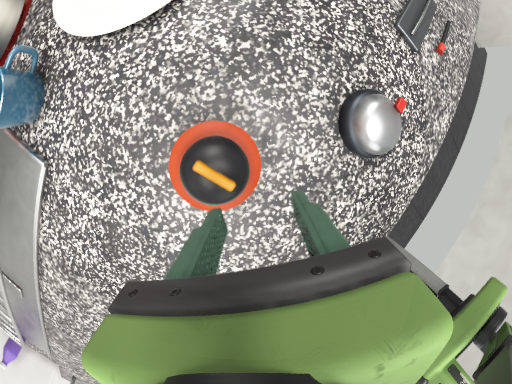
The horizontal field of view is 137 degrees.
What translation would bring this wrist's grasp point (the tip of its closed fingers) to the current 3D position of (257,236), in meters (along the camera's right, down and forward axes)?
(0.000, 0.052, 0.144)

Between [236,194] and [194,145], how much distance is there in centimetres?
6.5

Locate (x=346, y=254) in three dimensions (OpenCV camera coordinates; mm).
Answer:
(31, 22, 67)

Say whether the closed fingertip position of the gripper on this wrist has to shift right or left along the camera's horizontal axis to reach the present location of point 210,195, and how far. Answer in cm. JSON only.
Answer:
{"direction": "left", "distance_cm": 4.7}

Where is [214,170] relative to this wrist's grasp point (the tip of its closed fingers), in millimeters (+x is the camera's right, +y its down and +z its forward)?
(-40, -38, 10)

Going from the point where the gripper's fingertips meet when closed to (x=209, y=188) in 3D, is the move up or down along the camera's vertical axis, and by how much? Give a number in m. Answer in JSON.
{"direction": "up", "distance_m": 0.021}

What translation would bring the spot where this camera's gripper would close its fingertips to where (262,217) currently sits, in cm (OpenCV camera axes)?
(0.8, 2.1, 13.5)

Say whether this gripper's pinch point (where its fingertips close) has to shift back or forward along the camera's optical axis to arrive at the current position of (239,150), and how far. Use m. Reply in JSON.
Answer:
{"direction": "forward", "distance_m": 0.021}

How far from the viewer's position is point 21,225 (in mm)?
227

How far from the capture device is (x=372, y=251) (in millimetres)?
64

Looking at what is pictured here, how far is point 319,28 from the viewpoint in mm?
239

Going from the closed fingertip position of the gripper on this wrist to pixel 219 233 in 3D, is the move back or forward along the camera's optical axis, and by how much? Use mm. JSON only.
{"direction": "back", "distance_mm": 25}

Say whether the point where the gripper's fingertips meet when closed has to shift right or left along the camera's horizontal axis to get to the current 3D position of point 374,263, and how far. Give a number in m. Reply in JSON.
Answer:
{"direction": "right", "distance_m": 0.036}

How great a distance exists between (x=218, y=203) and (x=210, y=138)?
0.219 feet

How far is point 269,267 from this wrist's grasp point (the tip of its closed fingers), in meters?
0.113

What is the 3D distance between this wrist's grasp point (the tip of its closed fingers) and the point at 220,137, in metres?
0.081

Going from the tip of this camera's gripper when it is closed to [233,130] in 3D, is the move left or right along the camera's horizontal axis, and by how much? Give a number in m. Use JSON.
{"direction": "left", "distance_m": 0.026}

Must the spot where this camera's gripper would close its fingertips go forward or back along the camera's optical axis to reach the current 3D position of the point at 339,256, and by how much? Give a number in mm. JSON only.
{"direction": "back", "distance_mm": 117}

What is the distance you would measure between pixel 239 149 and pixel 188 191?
0.067 m

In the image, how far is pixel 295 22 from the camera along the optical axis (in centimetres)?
23.2
